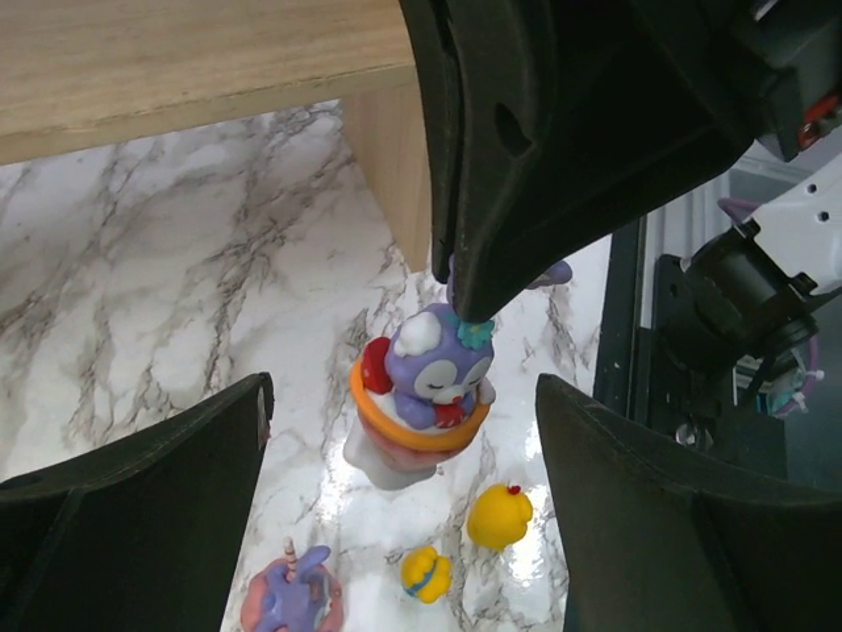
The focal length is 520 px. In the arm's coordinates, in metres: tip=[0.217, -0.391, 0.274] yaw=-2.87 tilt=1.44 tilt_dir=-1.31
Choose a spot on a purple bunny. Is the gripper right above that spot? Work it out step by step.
Purple bunny: pixel (440, 356)
Where the gripper would land: (400, 414)
Error right in the image ≈ 0.011 m
Error up in the image ≈ 0.010 m
Image right, in the arm's axes = (cos(yaw), sin(yaw)) = (cos(-2.87), sin(-2.87)) = (-0.963, -0.268)
Image up, in the arm's axes = (-sin(yaw), cos(yaw)) = (0.268, -0.963)
Move = error right · image right + error up · image up = 0.011 · (-0.963, -0.268) + 0.010 · (0.268, -0.963) = (-0.008, -0.013) m
Goal = tip + move = (0.217, -0.391) + (-0.008, -0.013) = (0.209, -0.404) m
Distance to move = √((-0.008)² + (-0.013)²) = 0.015 m
Lined up (within 0.02 m)? 0.015 < 0.02, so yes
